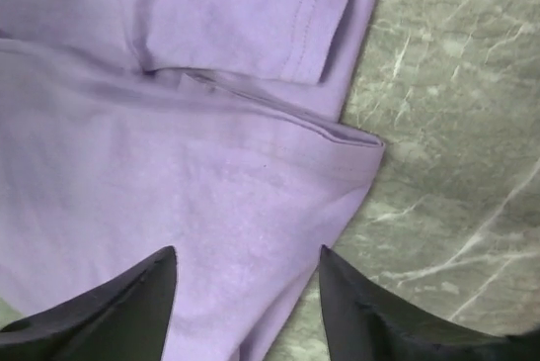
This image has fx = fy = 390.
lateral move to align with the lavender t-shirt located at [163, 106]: 0.050 metres to the left
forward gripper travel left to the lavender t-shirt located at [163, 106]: 0.102 metres
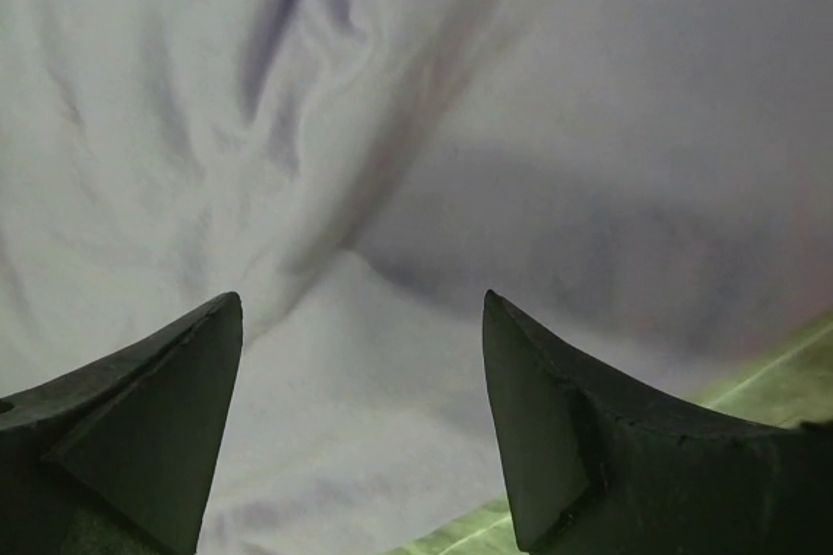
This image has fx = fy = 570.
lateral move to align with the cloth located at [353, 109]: 0.002 metres to the left
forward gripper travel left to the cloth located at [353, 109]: 0.048 metres
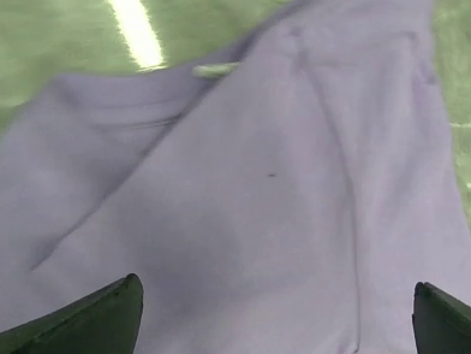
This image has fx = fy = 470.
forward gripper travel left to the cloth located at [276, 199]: 0.119 metres
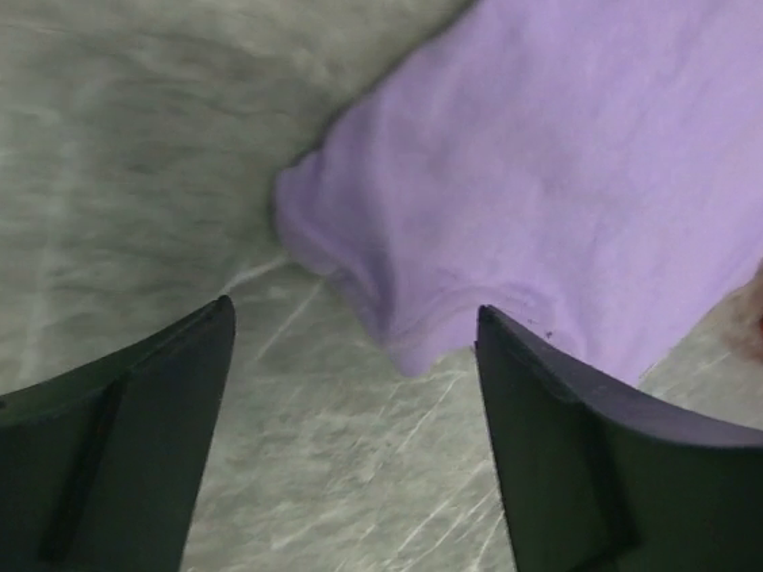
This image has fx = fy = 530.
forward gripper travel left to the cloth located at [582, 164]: 0.080 metres
